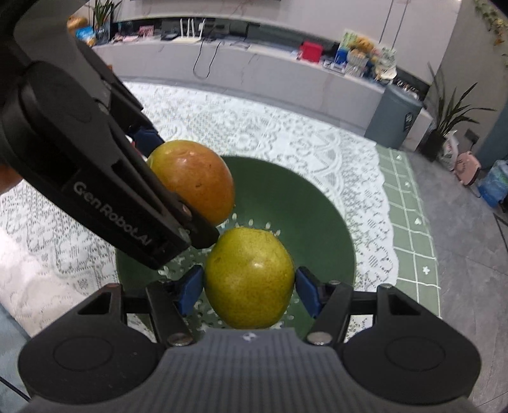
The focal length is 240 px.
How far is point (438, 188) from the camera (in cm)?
120.5
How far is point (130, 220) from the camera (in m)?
0.071
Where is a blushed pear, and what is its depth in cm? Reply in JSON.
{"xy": [197, 179], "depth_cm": 13.6}
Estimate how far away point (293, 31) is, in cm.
130.6
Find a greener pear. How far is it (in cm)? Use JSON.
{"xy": [249, 278], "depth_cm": 12.1}
